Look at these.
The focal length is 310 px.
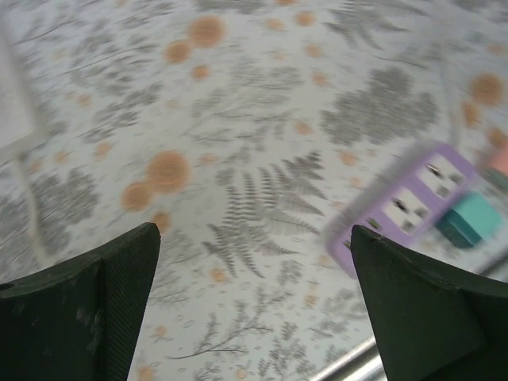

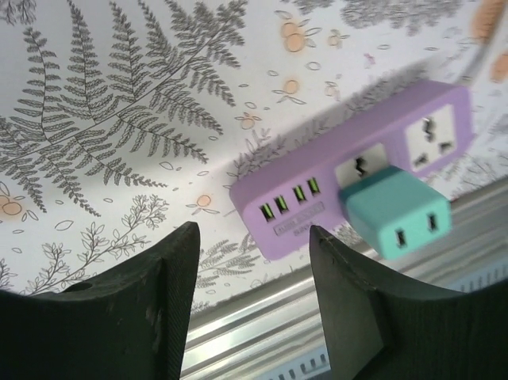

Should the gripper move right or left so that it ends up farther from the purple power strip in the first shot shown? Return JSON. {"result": "left"}
